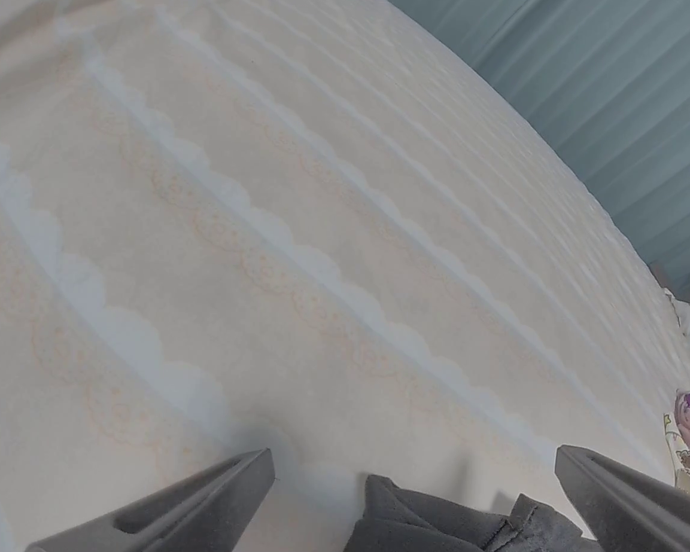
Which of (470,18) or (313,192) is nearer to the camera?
(313,192)

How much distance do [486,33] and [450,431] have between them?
4.692 ft

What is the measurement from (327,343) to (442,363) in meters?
0.063

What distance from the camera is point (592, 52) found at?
802 mm

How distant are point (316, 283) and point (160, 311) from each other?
0.215 feet

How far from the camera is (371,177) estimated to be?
20.9 centimetres

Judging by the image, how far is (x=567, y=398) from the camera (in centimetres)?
18.1

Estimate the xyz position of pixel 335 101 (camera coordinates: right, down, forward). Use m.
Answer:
(-0.013, -0.146, 0.247)

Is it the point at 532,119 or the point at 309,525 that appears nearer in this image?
the point at 309,525

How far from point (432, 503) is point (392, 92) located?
0.376 metres

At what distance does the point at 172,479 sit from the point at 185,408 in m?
0.022

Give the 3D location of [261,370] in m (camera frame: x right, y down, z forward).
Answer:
(-0.031, 0.034, 0.111)

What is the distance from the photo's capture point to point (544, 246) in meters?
0.306

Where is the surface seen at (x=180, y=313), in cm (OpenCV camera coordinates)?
(-6.0, 1.3, 10.9)

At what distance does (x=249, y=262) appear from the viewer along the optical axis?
133 mm

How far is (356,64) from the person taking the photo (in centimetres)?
32.5

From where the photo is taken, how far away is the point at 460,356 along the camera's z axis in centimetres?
15.7

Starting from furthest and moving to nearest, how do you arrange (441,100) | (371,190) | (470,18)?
(470,18), (441,100), (371,190)

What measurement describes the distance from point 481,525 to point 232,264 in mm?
150

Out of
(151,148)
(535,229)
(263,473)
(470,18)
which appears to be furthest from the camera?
(470,18)

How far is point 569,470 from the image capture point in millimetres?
65

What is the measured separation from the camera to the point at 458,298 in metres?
0.183

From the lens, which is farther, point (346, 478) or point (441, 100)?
point (441, 100)
